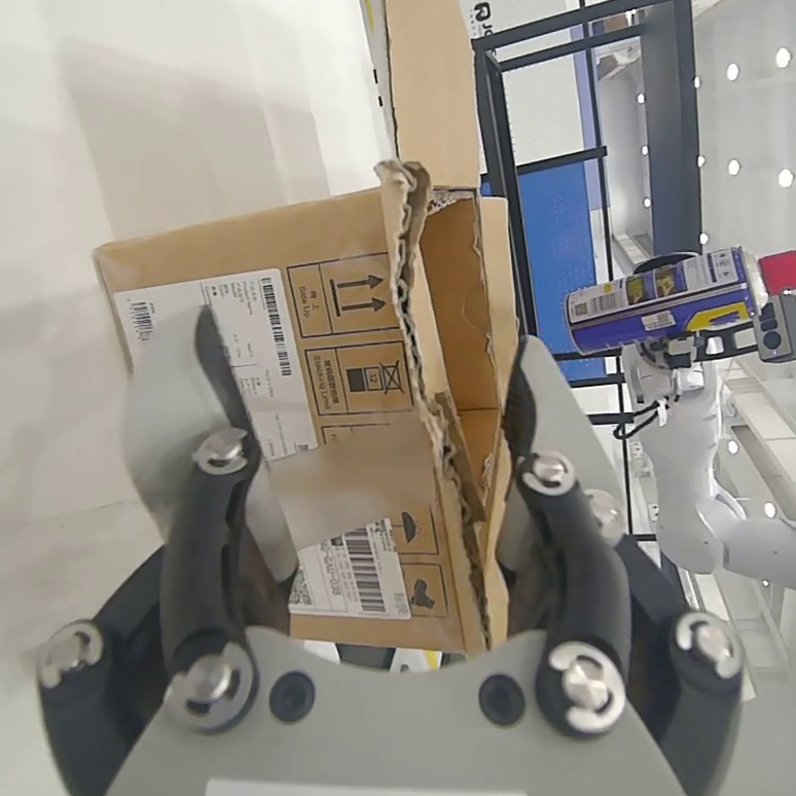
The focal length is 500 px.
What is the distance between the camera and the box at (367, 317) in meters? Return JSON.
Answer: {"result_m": 0.209}
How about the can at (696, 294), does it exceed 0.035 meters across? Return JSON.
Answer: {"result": true}
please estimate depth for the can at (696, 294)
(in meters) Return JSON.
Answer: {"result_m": 0.417}
